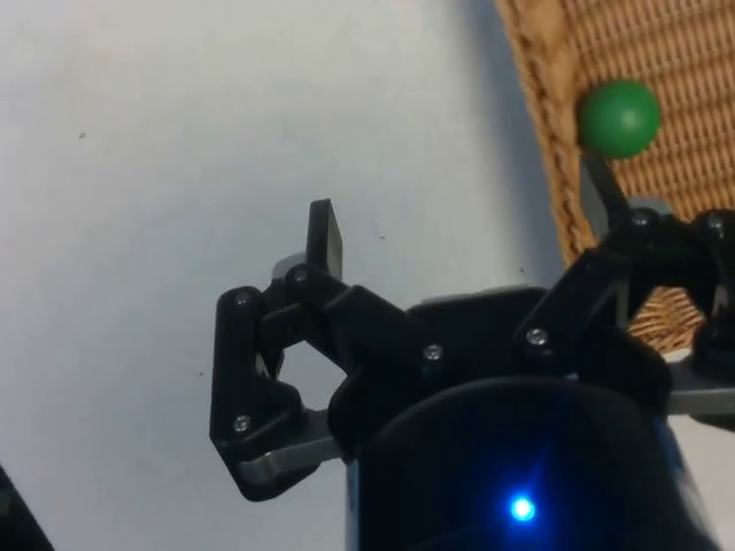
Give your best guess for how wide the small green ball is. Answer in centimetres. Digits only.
4.2

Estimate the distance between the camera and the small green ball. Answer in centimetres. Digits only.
37.6

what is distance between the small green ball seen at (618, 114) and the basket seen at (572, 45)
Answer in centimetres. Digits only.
4.7

